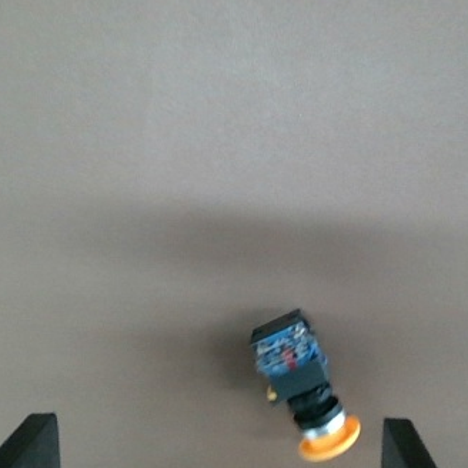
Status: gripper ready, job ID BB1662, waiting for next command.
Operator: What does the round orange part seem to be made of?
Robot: It seems to be made of plastic.
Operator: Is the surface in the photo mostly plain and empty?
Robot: Yes, most of the surface is plain and empty.
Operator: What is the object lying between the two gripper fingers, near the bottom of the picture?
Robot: It looks like a push-button switch with an orange cap and a blue and black body.
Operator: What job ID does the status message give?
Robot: BB1662
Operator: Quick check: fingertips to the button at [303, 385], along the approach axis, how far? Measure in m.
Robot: Around 0.136 m to go.
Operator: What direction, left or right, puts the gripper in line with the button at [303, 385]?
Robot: The button at [303, 385]? right.
